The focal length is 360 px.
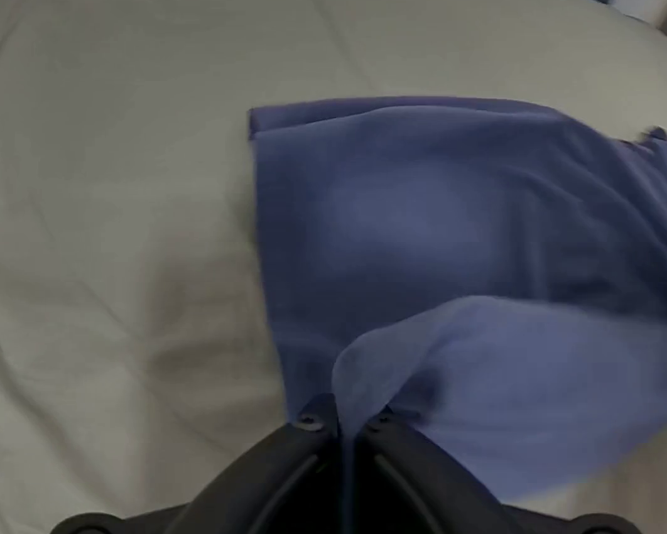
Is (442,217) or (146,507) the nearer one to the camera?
(146,507)

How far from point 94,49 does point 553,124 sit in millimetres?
443

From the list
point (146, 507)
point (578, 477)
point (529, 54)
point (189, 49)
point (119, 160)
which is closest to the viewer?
point (146, 507)

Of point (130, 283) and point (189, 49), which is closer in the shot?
point (130, 283)

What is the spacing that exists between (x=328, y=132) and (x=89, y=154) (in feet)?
0.58

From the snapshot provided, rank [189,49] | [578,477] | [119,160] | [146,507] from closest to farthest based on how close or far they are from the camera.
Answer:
[146,507] → [578,477] → [119,160] → [189,49]

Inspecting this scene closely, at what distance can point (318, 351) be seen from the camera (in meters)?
0.17

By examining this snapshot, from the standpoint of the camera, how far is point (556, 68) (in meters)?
0.34

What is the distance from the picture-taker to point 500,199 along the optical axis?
0.715ft

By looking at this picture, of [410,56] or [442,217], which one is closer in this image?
[442,217]

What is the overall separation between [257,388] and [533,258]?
7.19 inches

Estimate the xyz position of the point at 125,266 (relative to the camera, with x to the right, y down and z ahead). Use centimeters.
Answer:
(-12.1, 0.1, 18.6)

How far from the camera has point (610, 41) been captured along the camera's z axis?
1.502ft

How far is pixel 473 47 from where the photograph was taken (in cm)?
33.0

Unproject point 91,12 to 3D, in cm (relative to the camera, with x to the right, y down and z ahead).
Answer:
(-31.2, -31.3, 30.5)

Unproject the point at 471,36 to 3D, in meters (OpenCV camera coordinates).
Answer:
(0.163, -0.271, 0.342)

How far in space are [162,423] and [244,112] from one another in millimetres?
213

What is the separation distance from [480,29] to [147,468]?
52.8 centimetres

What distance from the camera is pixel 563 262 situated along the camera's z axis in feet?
0.68

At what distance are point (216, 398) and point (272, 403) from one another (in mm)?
28

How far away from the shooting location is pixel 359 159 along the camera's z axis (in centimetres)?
20.4

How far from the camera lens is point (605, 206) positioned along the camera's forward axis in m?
0.22

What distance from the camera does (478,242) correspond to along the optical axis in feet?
0.68
